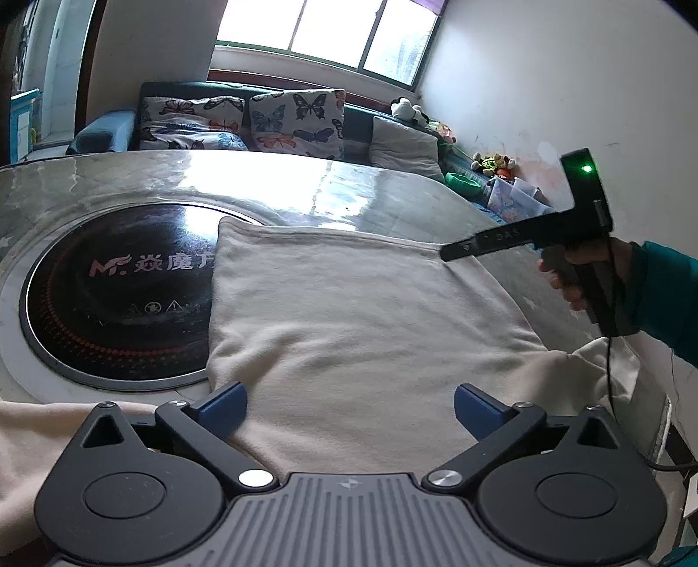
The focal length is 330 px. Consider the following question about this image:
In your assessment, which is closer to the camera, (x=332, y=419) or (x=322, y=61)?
(x=332, y=419)

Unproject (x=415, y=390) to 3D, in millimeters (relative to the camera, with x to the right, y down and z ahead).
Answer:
(38, 50, 187)

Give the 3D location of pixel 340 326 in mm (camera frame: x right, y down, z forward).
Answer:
(-7, 13, 212)

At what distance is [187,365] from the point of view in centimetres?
15.9

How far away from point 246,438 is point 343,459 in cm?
4.6

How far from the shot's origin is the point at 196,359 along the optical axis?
0.538 feet

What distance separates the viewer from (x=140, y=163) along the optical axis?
13.66 inches

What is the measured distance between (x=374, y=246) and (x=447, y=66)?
3022mm

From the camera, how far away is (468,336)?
24.5 cm

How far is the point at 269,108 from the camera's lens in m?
1.552

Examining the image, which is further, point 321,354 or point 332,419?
point 321,354

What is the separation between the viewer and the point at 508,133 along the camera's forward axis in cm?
196.5

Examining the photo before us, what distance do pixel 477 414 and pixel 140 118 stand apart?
1.882m

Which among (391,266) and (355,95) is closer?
(391,266)

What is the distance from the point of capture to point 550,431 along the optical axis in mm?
80

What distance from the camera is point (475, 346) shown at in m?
0.237

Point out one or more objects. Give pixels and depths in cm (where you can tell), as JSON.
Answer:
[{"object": "teal sleeve", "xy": [663, 301]}, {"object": "round black induction cooker", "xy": [113, 296], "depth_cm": 17.4}, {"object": "cream garment", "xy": [358, 313], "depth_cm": 22.8}]

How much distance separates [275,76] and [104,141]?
1749 mm
